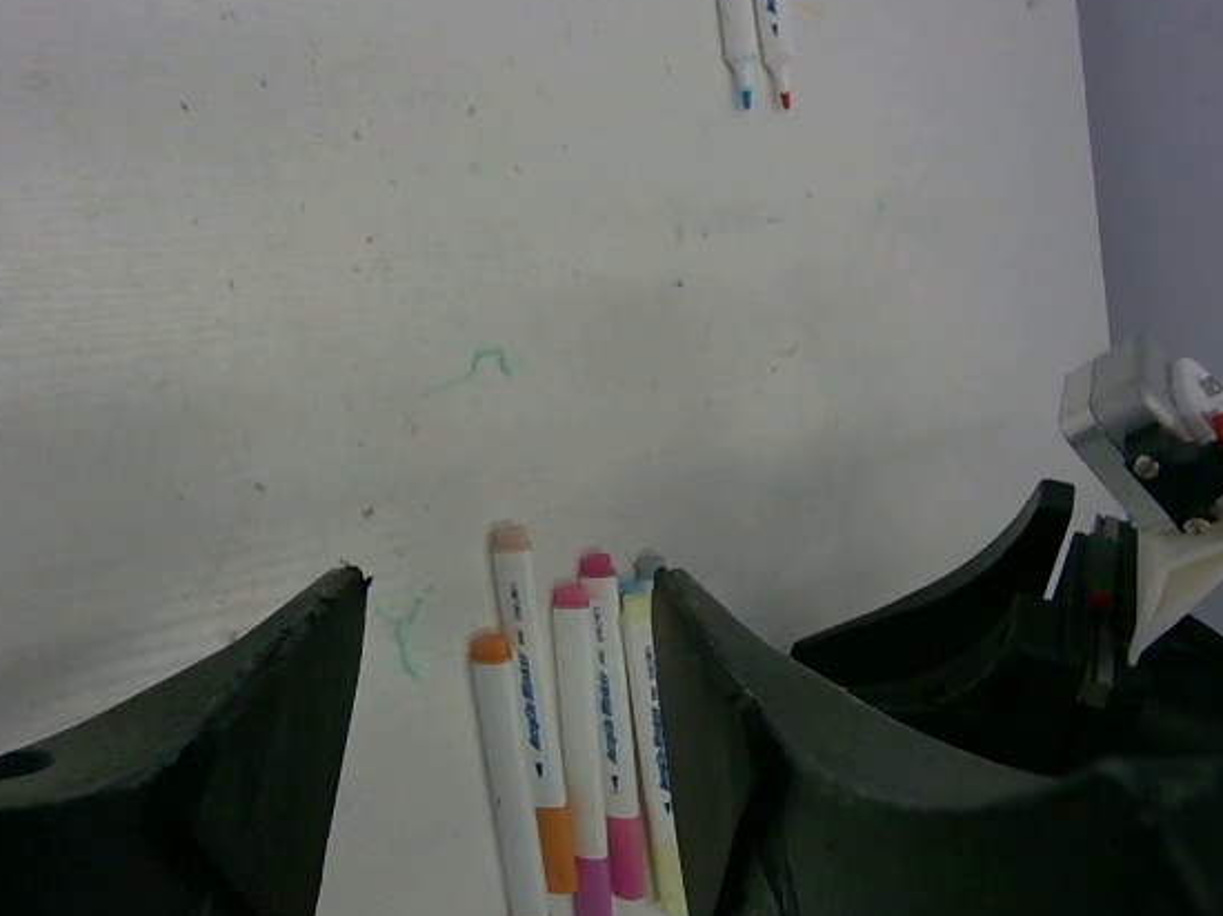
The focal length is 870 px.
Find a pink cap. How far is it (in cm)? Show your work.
Pixel: (625, 830)
Edges: (625, 818), (628, 898)
Size in pixels = √((628 - 625)² + (898 - 818)²) = 80 px
Real size ≈ 2.9 cm
Distance from the camera = focal length · real size / size in pixels = 870 · 2.9 / 80 = 31.5 cm
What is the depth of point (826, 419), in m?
0.40
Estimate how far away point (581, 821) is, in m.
0.29
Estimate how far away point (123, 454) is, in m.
0.21
